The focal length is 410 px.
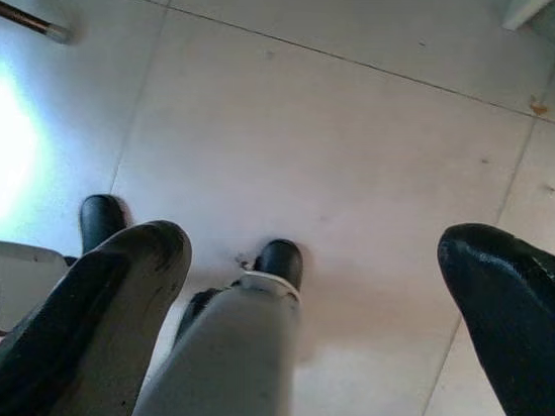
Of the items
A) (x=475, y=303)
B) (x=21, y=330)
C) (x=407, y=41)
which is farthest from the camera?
(x=407, y=41)

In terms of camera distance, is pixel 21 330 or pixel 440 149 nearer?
pixel 21 330

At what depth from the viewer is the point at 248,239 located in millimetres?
645

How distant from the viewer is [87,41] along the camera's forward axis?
2.119ft

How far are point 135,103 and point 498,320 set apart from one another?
65.6 cm

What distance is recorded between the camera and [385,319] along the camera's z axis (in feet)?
2.06

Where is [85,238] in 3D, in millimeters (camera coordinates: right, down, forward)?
(-306, 49, 661)

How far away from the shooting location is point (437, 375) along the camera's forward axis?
0.63m

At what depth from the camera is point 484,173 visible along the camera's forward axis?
0.60m

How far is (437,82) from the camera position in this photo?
59.9cm

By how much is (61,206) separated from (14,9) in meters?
0.30

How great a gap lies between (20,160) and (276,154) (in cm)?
42.5

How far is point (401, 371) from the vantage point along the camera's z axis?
63.5 centimetres

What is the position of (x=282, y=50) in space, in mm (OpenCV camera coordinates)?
(7, -239, 614)

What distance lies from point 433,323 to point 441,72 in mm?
379

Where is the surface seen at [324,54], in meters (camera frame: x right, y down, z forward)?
(0.070, -0.232, 0.608)

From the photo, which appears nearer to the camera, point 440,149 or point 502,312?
point 502,312

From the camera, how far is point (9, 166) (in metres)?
0.69

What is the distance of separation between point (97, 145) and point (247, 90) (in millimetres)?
259

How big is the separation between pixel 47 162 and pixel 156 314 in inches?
27.19

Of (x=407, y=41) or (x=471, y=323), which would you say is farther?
(x=407, y=41)

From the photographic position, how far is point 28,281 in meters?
0.38

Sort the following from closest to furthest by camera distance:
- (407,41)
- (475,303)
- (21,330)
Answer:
(21,330)
(475,303)
(407,41)
